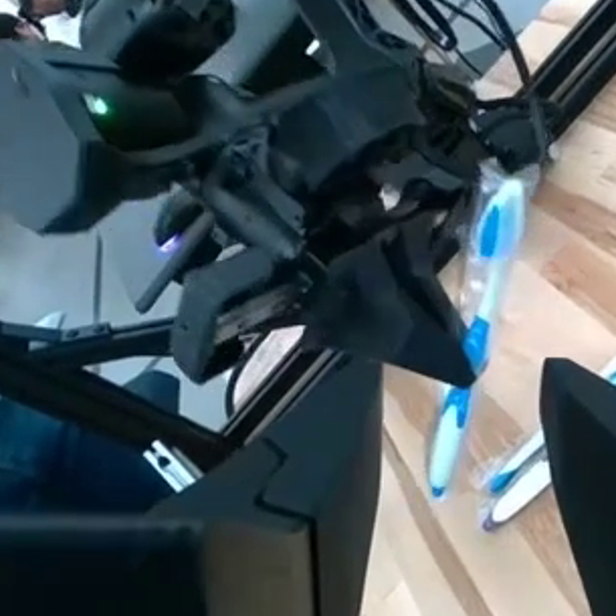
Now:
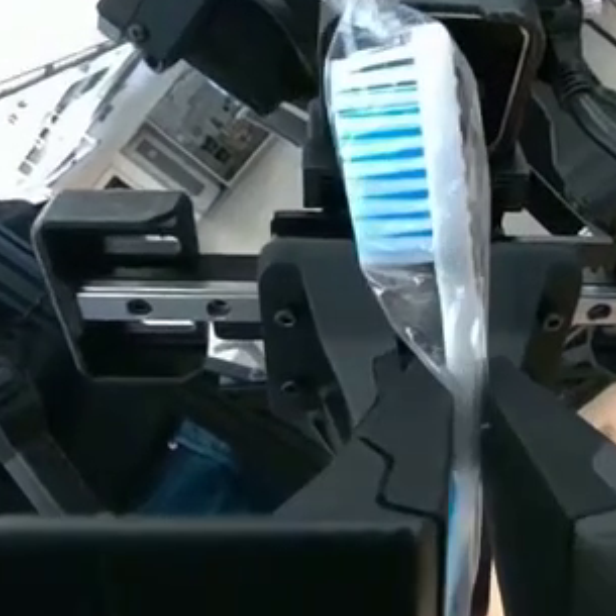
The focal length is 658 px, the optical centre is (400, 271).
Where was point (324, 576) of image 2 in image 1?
on the gripper
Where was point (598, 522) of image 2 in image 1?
on the gripper
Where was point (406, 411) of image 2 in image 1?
on the gripper
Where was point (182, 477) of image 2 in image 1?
out of view
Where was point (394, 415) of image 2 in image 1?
on the gripper
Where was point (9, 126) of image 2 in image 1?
out of view
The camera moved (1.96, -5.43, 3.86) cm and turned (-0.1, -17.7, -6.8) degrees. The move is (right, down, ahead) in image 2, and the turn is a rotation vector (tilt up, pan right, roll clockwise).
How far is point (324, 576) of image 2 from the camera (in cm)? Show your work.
Same point in image 1: it moves with the camera, so can't triangulate
Depth by eye ≈ 3.6 cm
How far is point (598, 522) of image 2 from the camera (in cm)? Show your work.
Same point in image 1: it moves with the camera, so can't triangulate
Depth by eye ≈ 5.7 cm
